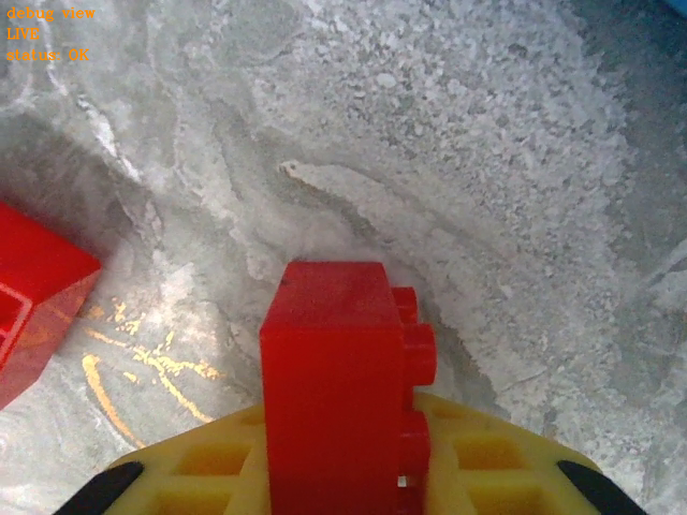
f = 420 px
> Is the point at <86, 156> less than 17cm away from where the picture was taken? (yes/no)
Yes
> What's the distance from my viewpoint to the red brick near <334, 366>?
5.8cm
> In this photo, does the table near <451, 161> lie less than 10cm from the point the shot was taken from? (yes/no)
Yes
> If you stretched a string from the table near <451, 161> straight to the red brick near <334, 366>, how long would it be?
4.5cm
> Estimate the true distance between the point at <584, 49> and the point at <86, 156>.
9.4cm
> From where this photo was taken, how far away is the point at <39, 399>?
9.3cm
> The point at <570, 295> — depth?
8.8cm
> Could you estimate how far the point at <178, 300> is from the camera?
8.7cm
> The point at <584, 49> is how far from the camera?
7.4cm
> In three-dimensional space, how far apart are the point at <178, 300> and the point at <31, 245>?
2.7cm
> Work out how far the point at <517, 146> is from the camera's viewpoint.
7.9cm
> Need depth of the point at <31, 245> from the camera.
7.1cm
